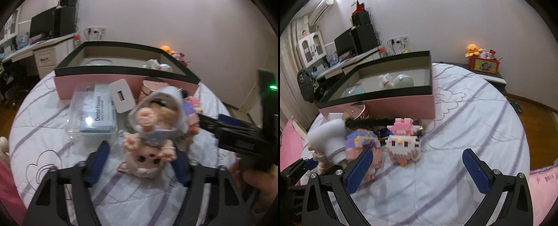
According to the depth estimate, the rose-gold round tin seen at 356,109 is 5.7 in from the camera.
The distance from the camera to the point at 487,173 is 2.4 in.
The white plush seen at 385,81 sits 7.3 in from the camera.
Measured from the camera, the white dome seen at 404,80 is 7.4 in away.
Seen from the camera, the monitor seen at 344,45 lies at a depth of 41.0 in.
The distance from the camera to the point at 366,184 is 4.4 in.
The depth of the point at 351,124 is 4.7 in.
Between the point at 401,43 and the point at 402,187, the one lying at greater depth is the point at 401,43.
